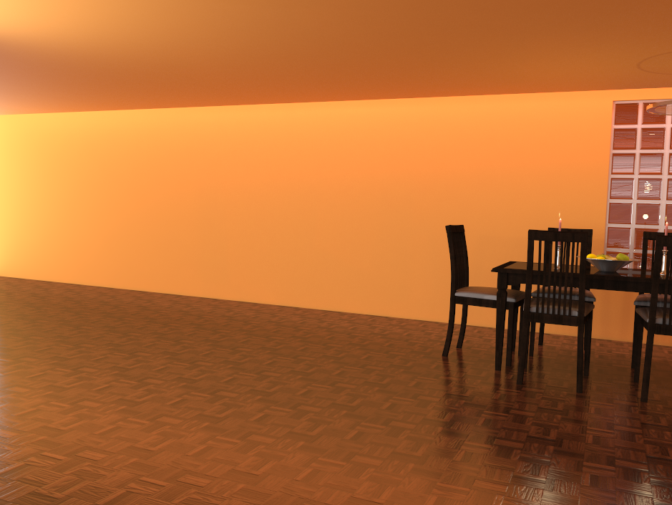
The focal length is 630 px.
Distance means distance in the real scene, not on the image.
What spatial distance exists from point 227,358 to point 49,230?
4.06m

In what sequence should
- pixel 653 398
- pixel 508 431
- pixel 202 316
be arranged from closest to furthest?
pixel 508 431 → pixel 653 398 → pixel 202 316

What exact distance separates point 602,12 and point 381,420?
6.29 ft

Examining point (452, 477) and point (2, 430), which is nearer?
point (452, 477)

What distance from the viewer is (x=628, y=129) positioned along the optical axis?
4.54m

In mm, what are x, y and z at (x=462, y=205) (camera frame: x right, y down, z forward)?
(996, -366, 5010)

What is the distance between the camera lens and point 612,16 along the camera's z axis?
8.78 ft

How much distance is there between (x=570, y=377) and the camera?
350 centimetres

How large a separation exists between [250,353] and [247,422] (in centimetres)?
122

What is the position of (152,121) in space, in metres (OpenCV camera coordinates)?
(-1.79, -1.28, 6.15)

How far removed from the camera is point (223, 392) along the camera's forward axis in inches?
116

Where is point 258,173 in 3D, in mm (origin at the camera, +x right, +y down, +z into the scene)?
(-699, -711, 5715)

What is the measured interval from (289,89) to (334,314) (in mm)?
1892

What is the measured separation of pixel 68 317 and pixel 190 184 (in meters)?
1.84

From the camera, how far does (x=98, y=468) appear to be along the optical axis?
205 centimetres

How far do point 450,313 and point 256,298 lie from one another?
238 centimetres

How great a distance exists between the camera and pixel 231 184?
229 inches

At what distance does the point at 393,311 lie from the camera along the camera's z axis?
527 cm

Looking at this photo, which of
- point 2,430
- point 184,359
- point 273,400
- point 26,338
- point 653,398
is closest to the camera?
point 2,430

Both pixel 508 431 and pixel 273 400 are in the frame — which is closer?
pixel 508 431

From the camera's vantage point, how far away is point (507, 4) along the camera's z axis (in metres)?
2.57

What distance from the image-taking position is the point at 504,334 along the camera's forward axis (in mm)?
4681
